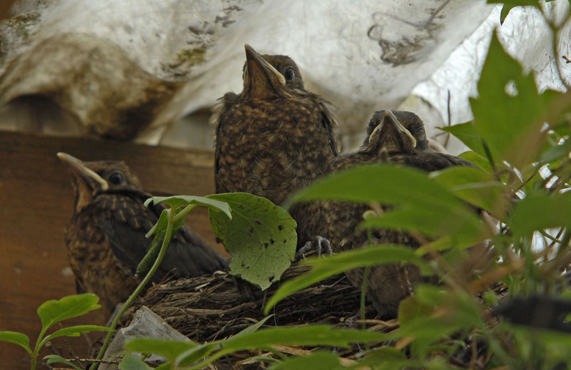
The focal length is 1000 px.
* **the green leaf at (345, 265) ↔ point (410, 183) distance (mm):** 55
* **point (238, 241) vs point (387, 182) nearer camera:** point (387, 182)
* **point (387, 182) to point (238, 241) straight line (mm):** 265
